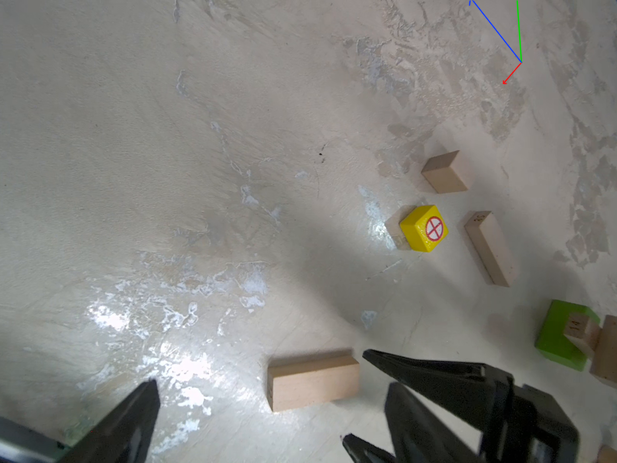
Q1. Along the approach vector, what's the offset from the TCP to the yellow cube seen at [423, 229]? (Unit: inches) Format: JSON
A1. {"estimate_in": 5.4}

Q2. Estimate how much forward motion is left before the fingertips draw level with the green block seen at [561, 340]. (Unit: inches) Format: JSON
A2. {"estimate_in": 5.3}

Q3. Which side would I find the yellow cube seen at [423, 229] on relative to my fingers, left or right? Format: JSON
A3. {"estimate": "right"}

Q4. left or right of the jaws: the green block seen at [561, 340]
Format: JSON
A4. {"estimate": "right"}

